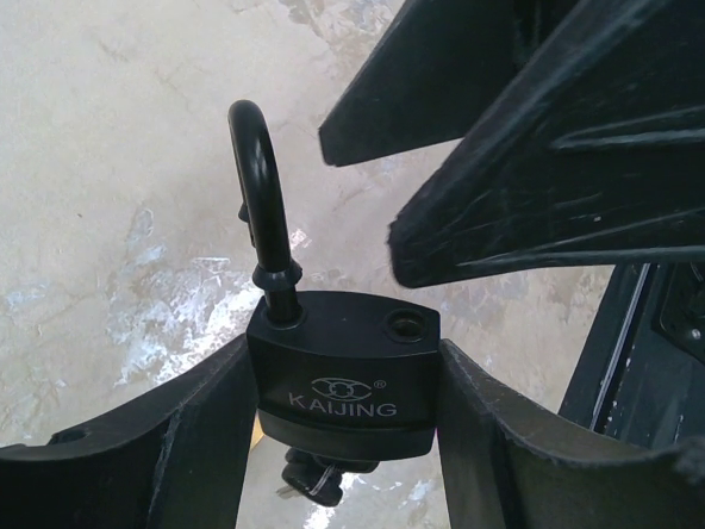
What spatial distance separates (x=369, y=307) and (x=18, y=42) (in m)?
0.36

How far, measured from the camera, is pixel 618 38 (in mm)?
68

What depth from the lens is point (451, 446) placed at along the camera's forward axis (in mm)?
110

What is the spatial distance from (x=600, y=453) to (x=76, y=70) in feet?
1.31

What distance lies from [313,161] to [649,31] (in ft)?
1.03

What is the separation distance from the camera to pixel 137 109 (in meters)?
0.34

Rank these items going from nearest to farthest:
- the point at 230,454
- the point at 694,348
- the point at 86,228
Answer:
1. the point at 230,454
2. the point at 86,228
3. the point at 694,348

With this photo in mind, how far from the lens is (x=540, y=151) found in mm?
77

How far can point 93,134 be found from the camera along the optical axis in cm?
32.7

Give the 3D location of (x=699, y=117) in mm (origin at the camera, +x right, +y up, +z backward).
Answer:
(59, 25, -76)

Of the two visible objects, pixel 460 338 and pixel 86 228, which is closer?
pixel 86 228

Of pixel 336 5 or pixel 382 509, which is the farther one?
pixel 336 5

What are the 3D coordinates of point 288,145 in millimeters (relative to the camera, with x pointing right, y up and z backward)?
(-50, 93, -369)

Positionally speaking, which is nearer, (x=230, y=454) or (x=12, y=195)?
(x=230, y=454)

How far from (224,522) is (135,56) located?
0.36 meters

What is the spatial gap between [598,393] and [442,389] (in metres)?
0.31

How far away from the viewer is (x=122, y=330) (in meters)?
0.29

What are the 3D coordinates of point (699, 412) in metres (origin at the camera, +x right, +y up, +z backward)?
(0.302, -0.129, -0.385)

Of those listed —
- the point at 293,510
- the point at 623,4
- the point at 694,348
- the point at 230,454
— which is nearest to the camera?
the point at 623,4

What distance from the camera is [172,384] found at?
0.333ft

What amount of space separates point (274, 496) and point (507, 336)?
0.21 metres

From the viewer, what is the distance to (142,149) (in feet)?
1.09

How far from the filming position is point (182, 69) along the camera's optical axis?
1.199 feet
